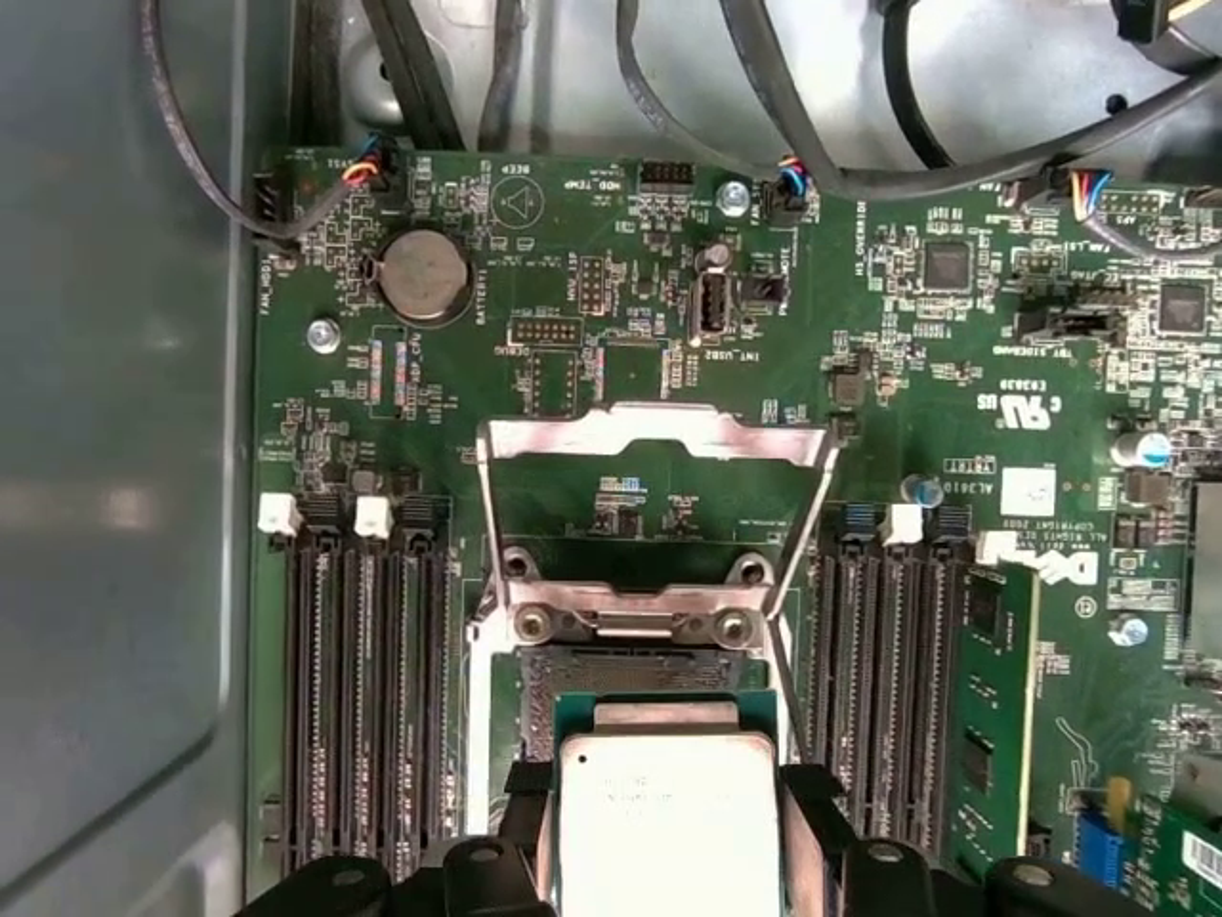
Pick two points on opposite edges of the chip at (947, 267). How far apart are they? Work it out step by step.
Real size: about 1.1 cm
Edges: (947, 243), (947, 291)
Size in pixels = 291 - 243 = 48 px
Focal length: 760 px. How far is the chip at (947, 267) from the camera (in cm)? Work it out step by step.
Depth = focal length * real size / size in pixels = 760 * 1.1 / 48 = 17.4 cm
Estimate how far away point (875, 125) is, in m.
0.191
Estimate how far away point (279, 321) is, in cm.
17.6
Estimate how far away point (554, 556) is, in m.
0.179
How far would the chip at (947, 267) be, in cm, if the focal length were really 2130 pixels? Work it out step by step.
Depth = focal length * real size / size in pixels = 2130 * 1.1 / 48 = 48.8 cm
